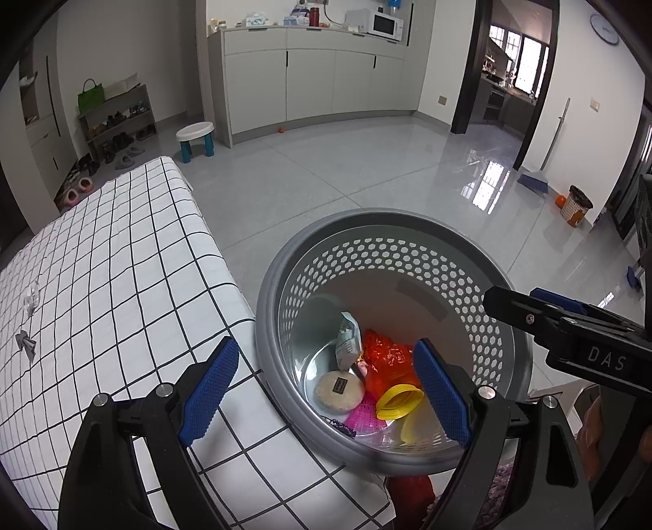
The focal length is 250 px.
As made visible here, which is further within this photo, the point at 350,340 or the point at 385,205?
the point at 385,205

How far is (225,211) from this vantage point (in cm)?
100.8

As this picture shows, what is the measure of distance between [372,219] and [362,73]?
6.641ft

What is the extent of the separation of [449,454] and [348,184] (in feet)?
3.905

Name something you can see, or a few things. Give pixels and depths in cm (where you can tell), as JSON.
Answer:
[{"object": "white snack packet", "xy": [349, 340], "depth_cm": 35.0}, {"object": "checked-cloth table", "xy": [122, 265], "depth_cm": 23.2}, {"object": "grey perforated basket", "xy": [285, 294]}, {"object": "yellow ring", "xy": [399, 401]}, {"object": "broom", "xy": [534, 181]}, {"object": "orange-red plastic bag", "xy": [385, 354], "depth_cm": 33.8}]

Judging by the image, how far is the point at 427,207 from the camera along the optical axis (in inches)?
43.18

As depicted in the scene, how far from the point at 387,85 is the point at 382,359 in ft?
7.781

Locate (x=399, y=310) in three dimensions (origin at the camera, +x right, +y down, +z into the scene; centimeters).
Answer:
(11.3, 5.8, 37.4)

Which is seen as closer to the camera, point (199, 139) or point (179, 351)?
point (179, 351)

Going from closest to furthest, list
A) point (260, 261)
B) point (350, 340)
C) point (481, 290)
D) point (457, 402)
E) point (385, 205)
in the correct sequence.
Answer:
point (457, 402), point (481, 290), point (350, 340), point (260, 261), point (385, 205)

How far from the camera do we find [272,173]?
1.218 meters

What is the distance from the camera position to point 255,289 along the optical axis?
769mm

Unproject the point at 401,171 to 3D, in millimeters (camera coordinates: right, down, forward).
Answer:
(435, -590, 1317)

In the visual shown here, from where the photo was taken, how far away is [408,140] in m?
1.686

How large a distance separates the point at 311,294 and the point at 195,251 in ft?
0.468

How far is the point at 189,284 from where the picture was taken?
22.1cm

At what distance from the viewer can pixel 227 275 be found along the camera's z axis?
23.7cm

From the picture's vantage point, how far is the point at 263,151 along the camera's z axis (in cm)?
139.7
